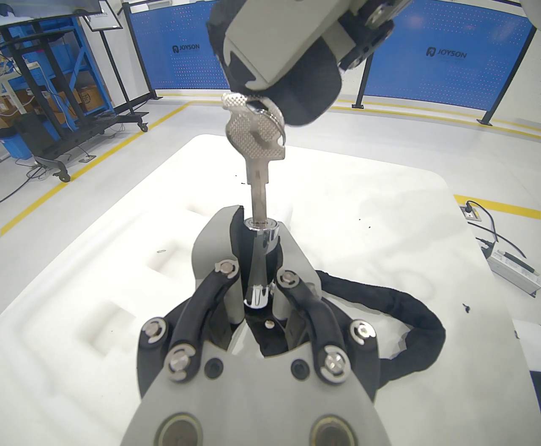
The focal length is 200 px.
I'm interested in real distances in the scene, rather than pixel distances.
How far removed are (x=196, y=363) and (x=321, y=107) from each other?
0.340ft

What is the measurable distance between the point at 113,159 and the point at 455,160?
9.764 ft

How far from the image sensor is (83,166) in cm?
168.1

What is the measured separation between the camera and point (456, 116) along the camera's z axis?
2321 millimetres

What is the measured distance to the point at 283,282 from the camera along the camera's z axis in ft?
0.27

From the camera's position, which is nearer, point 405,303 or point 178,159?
point 405,303

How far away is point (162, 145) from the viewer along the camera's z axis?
6.207 ft

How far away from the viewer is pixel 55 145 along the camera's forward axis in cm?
159.5

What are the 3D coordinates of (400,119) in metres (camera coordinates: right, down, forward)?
(1.630, -1.237, 2.224)

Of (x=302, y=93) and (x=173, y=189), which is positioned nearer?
(x=302, y=93)

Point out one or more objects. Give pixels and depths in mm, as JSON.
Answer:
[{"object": "lock", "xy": [261, 240], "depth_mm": 95}, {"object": "silver key", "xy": [256, 140], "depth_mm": 85}]

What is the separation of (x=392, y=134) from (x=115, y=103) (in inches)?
132.63

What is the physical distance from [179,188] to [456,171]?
2.08m

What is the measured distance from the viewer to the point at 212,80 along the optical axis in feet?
8.96

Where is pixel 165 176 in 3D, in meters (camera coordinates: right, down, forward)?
(-0.188, -0.101, 0.403)

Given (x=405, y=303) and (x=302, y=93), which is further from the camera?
(x=405, y=303)

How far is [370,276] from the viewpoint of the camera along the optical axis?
0.847ft

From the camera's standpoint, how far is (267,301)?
0.11 m
